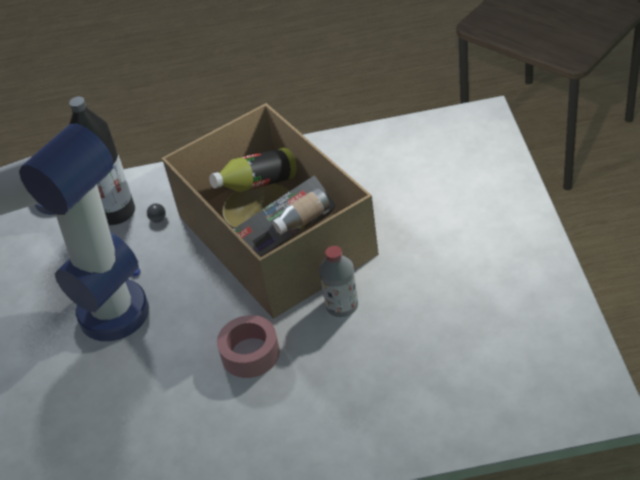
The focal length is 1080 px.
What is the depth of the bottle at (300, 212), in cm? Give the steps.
Real span ~ 11.6 cm
Edge pixels: (275, 228), (325, 197)
Apparent span = sqrt((325 - 275)**2 + (228 - 197)**2) = 59 px
Distance from the camera = focal length * real span / apparent span = 1080 * 11.6 / 59 = 212.3 cm
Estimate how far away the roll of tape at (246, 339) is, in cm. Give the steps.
Real span ~ 12.2 cm
Edge pixels: (241, 316), (256, 376)
Apparent span = sqrt((256 - 241)**2 + (376 - 316)**2) = 62 px
Distance from the camera = focal length * real span / apparent span = 1080 * 12.2 / 62 = 212.5 cm
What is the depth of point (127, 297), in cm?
212.2
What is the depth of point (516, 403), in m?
1.912
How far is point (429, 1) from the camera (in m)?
4.123
